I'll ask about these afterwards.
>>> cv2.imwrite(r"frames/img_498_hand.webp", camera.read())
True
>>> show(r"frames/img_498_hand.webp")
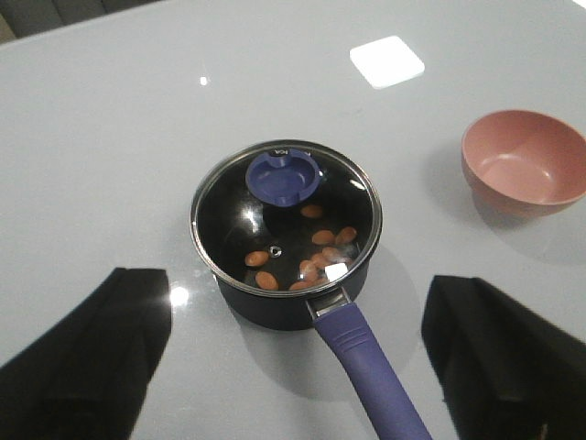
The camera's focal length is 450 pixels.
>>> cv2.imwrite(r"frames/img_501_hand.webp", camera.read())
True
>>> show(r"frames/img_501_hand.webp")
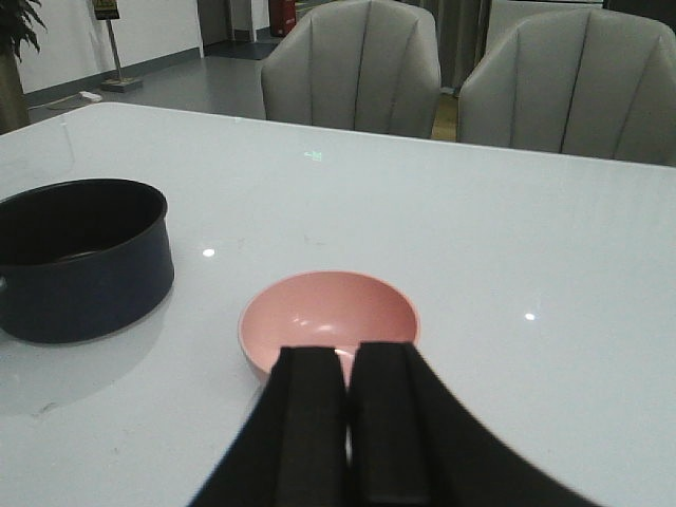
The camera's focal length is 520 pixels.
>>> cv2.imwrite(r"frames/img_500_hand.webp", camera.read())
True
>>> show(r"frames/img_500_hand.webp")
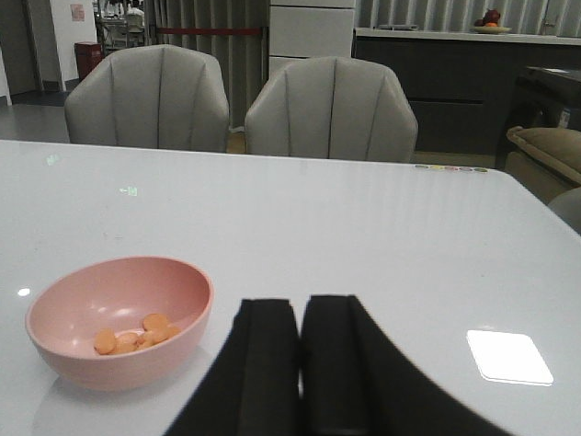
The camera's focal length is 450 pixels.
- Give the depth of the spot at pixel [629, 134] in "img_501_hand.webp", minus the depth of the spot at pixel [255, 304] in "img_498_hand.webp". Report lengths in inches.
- 28.6 inches.
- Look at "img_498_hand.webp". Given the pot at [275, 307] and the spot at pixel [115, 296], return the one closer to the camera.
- The spot at pixel [115, 296].
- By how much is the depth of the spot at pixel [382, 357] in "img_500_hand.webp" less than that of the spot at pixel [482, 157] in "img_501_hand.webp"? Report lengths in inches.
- 28.7 inches.
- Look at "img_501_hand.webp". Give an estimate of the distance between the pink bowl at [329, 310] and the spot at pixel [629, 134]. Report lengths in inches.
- About 37.7 inches.
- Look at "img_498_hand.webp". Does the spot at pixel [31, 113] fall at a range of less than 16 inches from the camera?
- No.
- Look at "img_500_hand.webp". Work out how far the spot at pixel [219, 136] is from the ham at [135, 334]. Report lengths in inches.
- About 36.8 inches.
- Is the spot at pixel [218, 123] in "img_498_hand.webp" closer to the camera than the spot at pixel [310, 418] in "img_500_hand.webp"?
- No.
